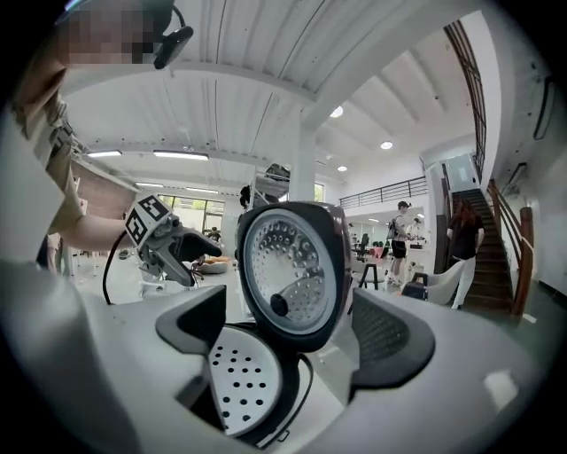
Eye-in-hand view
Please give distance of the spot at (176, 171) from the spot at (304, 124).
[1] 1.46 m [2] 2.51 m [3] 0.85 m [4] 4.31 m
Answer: [4] 4.31 m
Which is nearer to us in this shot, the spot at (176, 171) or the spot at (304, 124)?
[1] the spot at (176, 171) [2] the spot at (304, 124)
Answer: [2] the spot at (304, 124)
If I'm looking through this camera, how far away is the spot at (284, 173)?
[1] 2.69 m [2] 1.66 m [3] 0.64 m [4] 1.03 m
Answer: [2] 1.66 m
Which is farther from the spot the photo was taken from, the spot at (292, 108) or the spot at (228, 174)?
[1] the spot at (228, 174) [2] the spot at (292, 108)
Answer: [1] the spot at (228, 174)
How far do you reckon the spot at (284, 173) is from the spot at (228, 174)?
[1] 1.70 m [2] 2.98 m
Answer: [2] 2.98 m
